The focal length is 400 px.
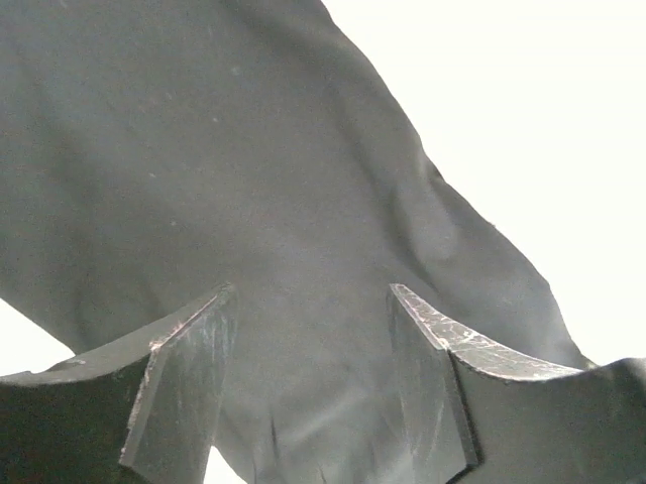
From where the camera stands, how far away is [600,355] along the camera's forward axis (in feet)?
1.020

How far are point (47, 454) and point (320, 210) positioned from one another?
0.574 feet

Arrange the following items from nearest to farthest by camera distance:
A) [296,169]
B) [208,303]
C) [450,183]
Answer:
1. [208,303]
2. [296,169]
3. [450,183]

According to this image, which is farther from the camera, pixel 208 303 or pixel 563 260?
pixel 563 260

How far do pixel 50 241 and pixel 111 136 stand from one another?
56mm

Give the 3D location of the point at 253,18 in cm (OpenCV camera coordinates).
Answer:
(-3.6, -11.3, 19.4)

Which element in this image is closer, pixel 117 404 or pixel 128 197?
pixel 117 404

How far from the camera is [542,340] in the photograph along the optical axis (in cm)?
25.8

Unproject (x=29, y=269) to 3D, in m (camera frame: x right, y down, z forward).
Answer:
(-0.138, 0.010, 0.182)

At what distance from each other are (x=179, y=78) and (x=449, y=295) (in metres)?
0.189

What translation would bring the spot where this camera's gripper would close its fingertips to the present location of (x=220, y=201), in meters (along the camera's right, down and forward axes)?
(-0.048, -0.040, 0.052)

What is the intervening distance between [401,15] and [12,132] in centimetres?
20.0

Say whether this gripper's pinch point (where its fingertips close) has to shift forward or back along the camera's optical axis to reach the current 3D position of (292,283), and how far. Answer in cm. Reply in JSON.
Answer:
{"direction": "forward", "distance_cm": 7.0}

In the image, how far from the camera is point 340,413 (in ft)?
0.790

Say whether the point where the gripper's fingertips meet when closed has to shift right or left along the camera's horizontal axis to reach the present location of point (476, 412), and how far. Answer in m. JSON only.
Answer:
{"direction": "right", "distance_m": 0.030}

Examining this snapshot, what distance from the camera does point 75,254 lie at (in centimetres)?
18.6

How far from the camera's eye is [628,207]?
296 mm

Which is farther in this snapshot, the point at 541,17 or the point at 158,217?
the point at 541,17

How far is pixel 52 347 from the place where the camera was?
0.630ft

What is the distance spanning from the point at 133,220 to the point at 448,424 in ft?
0.562

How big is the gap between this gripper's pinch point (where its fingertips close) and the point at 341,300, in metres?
0.082

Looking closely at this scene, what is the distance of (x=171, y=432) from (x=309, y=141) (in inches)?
6.35

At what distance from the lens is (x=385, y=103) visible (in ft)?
0.726

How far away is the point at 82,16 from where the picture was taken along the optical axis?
17.1cm

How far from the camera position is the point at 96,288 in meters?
0.191

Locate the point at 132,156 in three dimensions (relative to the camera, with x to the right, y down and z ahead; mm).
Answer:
(-92, -43, 186)

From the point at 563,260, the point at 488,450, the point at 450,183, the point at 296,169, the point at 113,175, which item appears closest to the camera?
the point at 488,450
